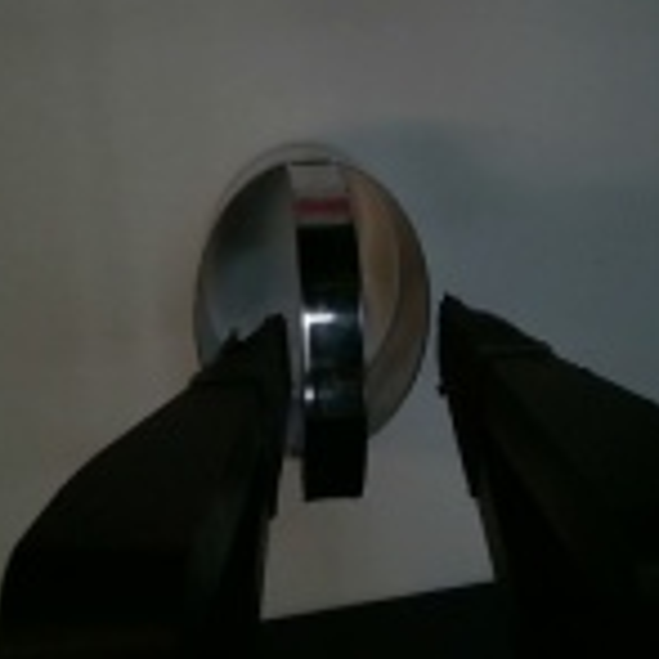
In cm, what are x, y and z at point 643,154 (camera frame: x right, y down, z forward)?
(9.2, -3.8, 20.3)

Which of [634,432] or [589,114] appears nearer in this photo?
[634,432]

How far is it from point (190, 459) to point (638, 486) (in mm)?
54

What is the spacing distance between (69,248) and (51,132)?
0.076 feet

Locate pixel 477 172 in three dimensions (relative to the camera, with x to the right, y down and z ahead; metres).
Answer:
(0.042, -0.033, 0.196)

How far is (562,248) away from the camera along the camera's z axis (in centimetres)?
20.5

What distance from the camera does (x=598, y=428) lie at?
92 mm

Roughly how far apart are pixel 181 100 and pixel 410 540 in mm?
119

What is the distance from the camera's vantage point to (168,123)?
0.595ft

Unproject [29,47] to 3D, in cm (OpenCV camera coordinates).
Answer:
(-7.6, -5.4, 17.3)

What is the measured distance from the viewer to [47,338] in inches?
7.46

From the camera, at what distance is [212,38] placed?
17.8 centimetres

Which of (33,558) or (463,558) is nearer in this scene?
(33,558)

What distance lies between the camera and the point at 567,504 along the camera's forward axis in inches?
3.48

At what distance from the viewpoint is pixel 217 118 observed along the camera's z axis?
0.600 feet

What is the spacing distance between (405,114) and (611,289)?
7.6 centimetres

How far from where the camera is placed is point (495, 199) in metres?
0.199

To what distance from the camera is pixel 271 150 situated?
18.6 centimetres

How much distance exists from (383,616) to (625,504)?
0.510ft

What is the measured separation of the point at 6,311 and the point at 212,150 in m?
0.064

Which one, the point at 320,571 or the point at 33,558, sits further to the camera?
the point at 320,571
